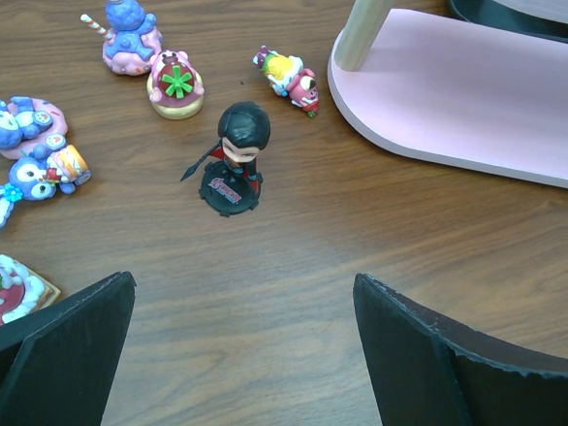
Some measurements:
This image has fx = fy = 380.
The black-haired figurine at (x=231, y=186), left of the hand or right of it?
1. left
2. right
1
How far away from the viewer does the wooden post at (x=375, y=0) sit?
1. 11.8 inches
2. 22.2 inches
1
The purple creature at (x=0, y=129): nearer than 24 inches to the end effector's fingertips?
1. Yes
2. No
1
